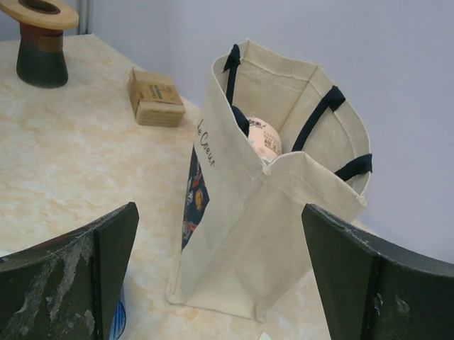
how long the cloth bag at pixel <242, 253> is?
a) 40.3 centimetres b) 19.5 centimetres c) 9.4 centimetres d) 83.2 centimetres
a

